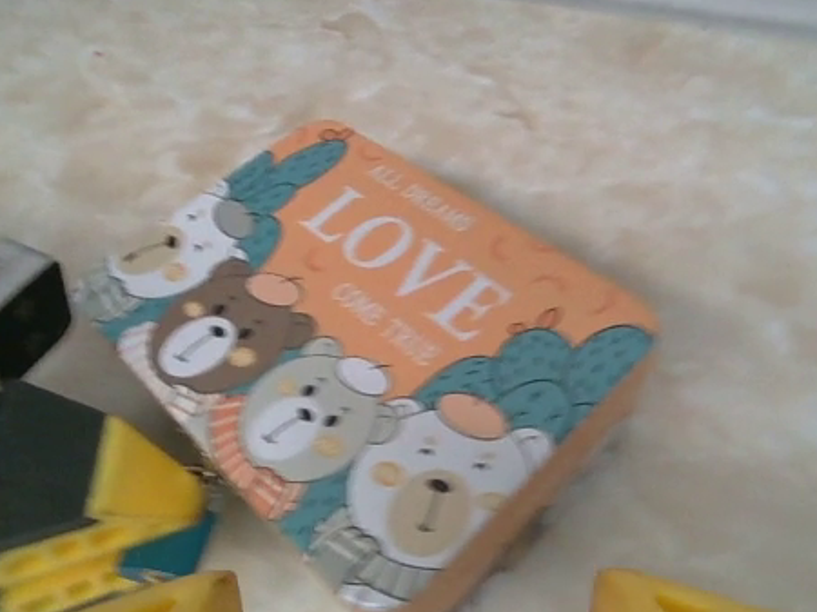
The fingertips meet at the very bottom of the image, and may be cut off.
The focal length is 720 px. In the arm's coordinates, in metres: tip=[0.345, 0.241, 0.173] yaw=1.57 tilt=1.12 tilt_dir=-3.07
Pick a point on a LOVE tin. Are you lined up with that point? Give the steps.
LOVE tin: at (413, 349)
Where the gripper would land if it went straight down: below the picture
Error right in the picture ≈ -0.013 m
Error up in the picture ≈ 0.107 m
Picture right, in the arm's axes = (cos(yaw), sin(yaw)) = (cos(1.57), sin(1.57)) = (0.001, 1.000)
Picture up, in the arm's axes = (-sin(yaw), cos(yaw)) = (-1.000, 0.001)
Move = error right × picture right + error up × picture up = -0.013 × (0.001, 1.000) + 0.107 × (-1.000, 0.001) = (-0.107, -0.013) m
New position = tip + move = (0.345, 0.241) + (-0.107, -0.013) = (0.238, 0.228) m
Length of the move = √((-0.107)² + (-0.013)²) = 0.108 m
Lined up (within 0.02 m)? 0.108 ≥ 0.02, so no
